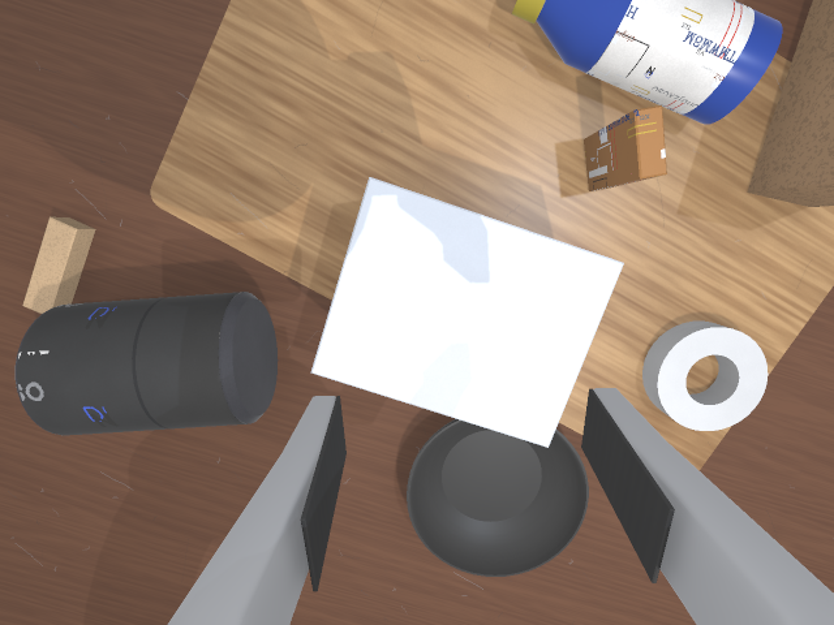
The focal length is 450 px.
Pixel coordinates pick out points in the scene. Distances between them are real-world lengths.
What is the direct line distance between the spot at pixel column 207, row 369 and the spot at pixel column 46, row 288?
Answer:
About 13.9 cm.
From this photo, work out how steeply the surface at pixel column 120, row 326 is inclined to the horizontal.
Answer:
About 47°.
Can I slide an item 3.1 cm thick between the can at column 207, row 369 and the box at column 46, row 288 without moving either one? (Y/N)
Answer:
N.
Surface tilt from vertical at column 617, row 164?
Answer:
About 0°.
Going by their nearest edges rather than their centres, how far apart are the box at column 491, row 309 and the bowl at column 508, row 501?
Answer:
About 1.0 cm.
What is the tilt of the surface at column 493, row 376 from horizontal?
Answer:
About 0°.
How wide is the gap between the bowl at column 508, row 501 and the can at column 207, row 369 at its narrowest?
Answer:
About 9.4 cm.
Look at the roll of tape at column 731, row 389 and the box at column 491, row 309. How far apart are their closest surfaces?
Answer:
About 7.8 cm.
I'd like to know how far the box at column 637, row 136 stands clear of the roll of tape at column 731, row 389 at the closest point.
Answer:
About 9.8 cm.
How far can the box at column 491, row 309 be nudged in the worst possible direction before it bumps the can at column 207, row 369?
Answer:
About 4.5 cm.
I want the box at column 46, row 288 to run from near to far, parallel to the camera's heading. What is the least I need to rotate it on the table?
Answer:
About 21°.
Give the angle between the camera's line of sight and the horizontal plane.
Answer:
About 80°.
